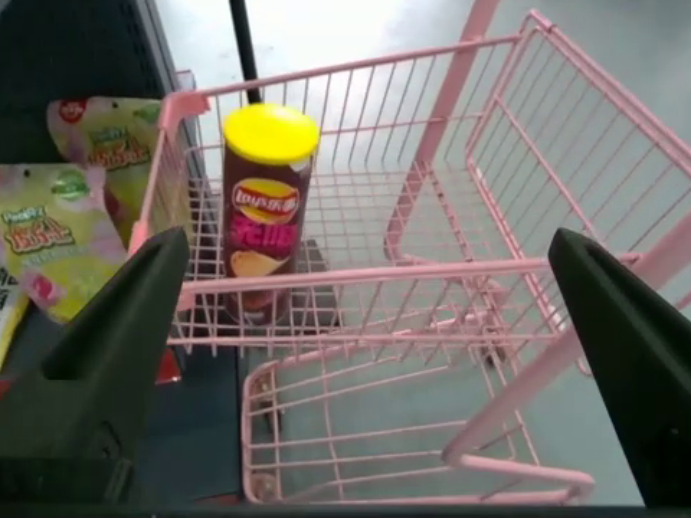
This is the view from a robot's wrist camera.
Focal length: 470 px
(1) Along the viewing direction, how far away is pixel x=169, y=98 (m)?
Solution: Roughly 0.533 metres.
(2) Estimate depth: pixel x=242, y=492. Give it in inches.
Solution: Roughly 32.3 inches.
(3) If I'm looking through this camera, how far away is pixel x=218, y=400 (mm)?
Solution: Roughly 925 millimetres.
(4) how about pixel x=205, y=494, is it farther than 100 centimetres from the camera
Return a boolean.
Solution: False
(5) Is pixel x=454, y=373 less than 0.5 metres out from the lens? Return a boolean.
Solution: False
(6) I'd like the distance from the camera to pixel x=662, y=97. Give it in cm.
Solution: Roughly 203.6 centimetres.
